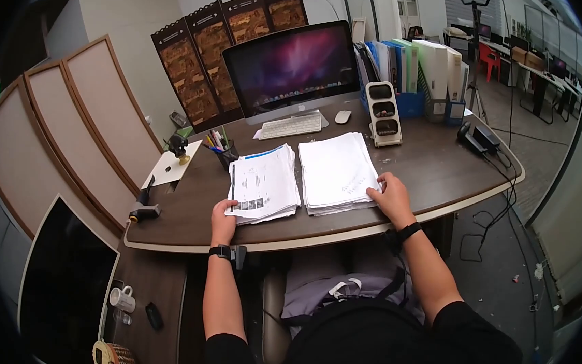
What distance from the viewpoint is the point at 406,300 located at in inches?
16.84

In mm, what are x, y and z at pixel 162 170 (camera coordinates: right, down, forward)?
(-696, -58, 987)

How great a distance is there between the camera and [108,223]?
3.098 feet

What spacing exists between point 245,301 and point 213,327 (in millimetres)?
721

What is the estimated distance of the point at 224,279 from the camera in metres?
0.44

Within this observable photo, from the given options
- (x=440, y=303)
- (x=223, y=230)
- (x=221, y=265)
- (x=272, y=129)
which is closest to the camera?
(x=440, y=303)

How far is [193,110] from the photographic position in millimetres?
2560

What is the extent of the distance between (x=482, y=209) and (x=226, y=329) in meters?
1.53

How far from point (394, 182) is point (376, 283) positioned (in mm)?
278

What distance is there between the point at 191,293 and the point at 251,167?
0.51 m

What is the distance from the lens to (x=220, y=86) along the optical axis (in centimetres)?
243.6

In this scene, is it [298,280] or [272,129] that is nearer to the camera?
[298,280]

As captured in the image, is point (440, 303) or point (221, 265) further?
point (221, 265)

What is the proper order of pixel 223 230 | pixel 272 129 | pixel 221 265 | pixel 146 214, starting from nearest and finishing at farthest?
pixel 221 265 < pixel 223 230 < pixel 146 214 < pixel 272 129

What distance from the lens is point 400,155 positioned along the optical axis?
656mm

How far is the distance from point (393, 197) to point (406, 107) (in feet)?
1.76

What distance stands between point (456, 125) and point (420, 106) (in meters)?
0.19

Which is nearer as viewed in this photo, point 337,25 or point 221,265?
point 221,265

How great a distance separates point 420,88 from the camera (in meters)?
0.71

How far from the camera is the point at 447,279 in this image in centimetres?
30.6

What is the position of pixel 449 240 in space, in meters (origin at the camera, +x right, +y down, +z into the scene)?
(0.797, 0.305, 0.808)

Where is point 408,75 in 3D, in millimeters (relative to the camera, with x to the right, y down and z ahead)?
(471, -426, 671)

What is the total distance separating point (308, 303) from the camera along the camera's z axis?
53.1 cm
